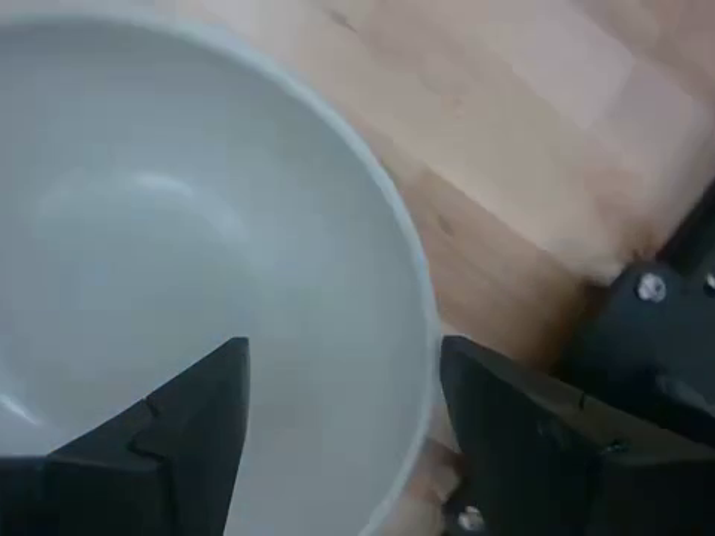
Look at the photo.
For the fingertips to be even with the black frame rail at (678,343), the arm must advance 0.056 m.
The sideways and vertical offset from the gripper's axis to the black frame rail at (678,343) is 0.126 m to the right and 0.029 m down.
